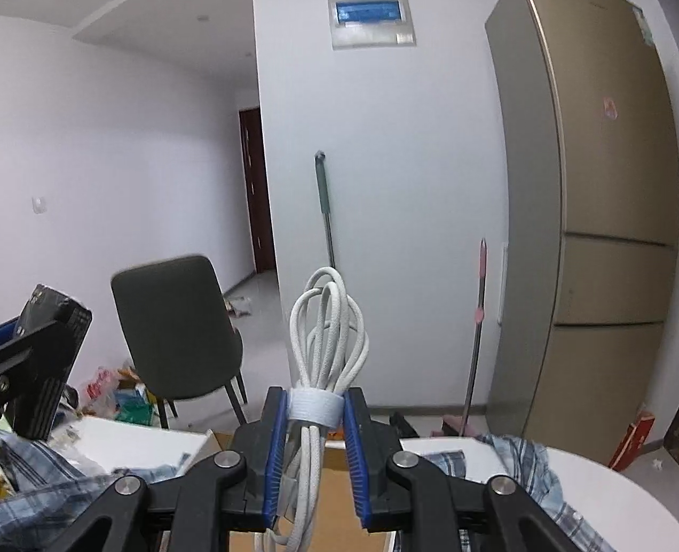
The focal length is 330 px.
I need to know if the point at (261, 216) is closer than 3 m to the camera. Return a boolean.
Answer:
False
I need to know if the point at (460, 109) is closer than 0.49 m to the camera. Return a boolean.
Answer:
False
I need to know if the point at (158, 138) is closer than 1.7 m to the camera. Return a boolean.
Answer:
False
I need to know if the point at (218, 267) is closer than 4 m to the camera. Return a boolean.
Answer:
True
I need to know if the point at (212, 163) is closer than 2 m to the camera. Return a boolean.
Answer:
False
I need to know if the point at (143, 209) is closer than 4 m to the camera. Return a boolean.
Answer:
True
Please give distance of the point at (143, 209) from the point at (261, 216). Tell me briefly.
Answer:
Approximately 1.97 m.
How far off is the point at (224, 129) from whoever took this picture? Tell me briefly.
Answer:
3.40 m from the camera.
